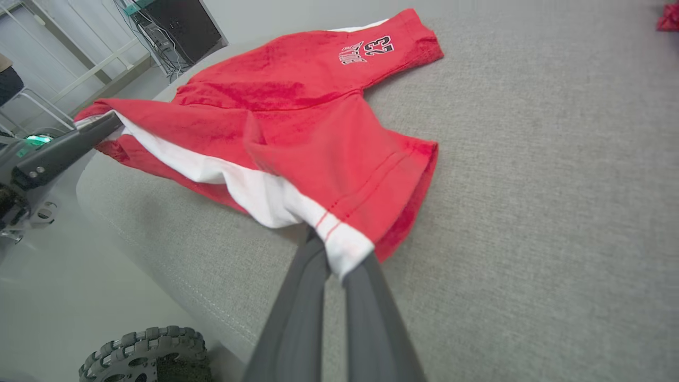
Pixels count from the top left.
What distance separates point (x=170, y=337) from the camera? around 0.418m
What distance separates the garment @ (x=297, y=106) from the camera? around 0.265m
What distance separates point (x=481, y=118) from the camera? around 0.196m
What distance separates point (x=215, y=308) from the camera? around 0.182m
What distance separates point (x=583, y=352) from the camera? around 0.107m
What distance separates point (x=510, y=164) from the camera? around 0.167m
